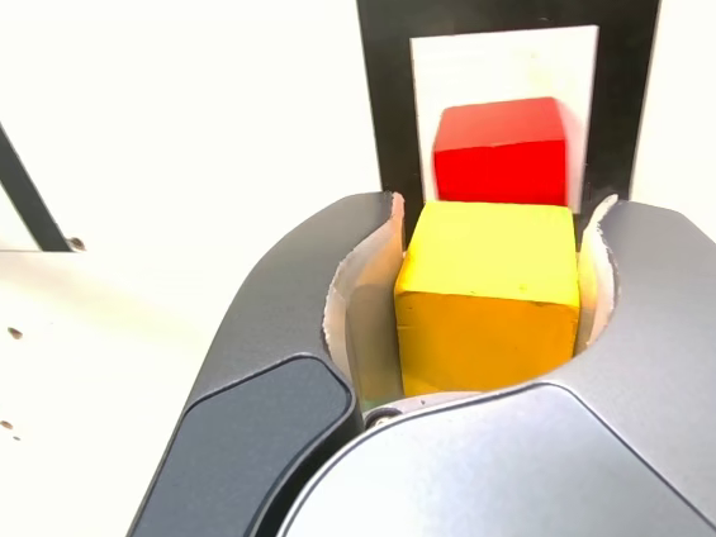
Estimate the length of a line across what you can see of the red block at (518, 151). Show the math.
Physical span ~ 3.8 cm
Opposite edges: (434, 151), (565, 151)
Span in pixels = 565 - 434 = 131 px
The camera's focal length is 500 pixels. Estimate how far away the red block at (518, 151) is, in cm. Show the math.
Depth = focal length * physical span / span in pixels = 500 * 3.8 / 131 = 14.5 cm
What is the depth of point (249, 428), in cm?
6.5
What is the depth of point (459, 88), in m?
0.178
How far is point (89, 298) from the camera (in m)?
0.274
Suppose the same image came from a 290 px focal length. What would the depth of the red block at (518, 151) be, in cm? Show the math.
Depth = focal length * physical span / span in pixels = 290 * 3.8 / 131 = 8.4 cm
